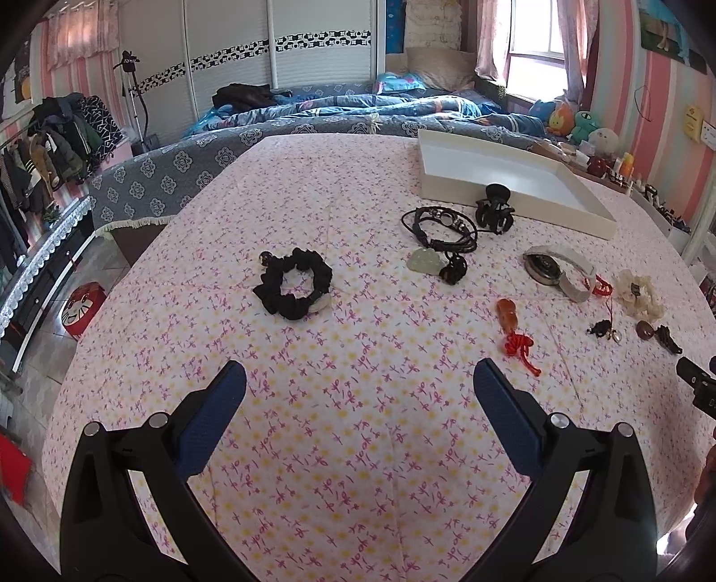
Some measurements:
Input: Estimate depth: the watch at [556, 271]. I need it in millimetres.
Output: Approx. 228 millimetres
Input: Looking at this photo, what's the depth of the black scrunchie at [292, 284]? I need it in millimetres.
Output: Approx. 224 millimetres
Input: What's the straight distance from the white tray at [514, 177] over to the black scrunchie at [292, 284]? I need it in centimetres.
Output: Approx. 41.8 centimetres
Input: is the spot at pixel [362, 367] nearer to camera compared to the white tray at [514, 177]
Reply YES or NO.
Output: YES
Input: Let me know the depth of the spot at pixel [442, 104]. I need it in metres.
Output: Approx. 1.209 metres
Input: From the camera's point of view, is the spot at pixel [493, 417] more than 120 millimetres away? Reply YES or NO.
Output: NO
